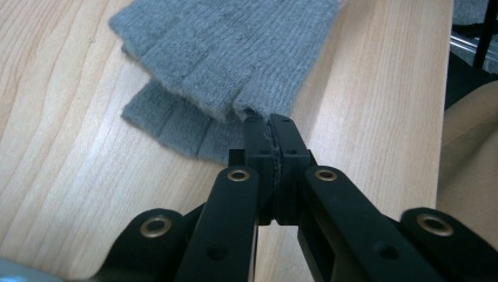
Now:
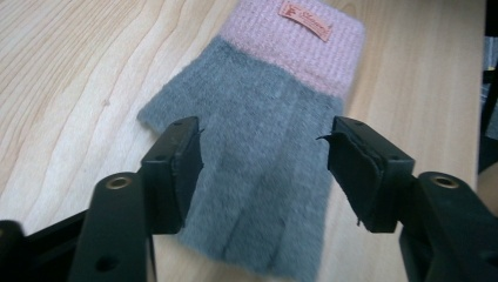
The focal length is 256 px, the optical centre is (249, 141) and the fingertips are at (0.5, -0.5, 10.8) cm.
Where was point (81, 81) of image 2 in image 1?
[67, 23]
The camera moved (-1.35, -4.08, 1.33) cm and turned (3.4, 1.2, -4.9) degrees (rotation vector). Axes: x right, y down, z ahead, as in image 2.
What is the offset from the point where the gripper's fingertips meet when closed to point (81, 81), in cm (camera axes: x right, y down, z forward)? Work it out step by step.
Match in image 1: (67, 23)
Lens distortion: small
With the camera's turn undone = (67, 23) rotated by (-3.4, -1.2, 4.9) degrees = (74, 24)
Shift in y = 24 − 81 = -57 px
Pixels from centre = 24 − 141 = -117 px
Depth = (focal length × move down − pixels from centre × move ahead) ÷ shift = (256 × (-4.08) − (-117) × 1.33) ÷ (-57) = (-1044.48 − (-155.61)) ÷ (-57) = -888.87 ÷ (-57) = 15.6 cm
Right of the camera = (x − centre x) × depth ÷ focal length = (81 − 249) × 15.6 ÷ 256 = -10.2 cm
Down from the camera = (y − centre y) × depth ÷ focal length = (81 − 141) × 15.6 ÷ 256 = -3.7 cm
From the fingertips = (right, down, depth) − fingertips = (-10.2, -3.7, 15.6) − (0.5, -0.5, 10.8) = (-10.7, -3.2, 4.8) cm
Between the fingers? no
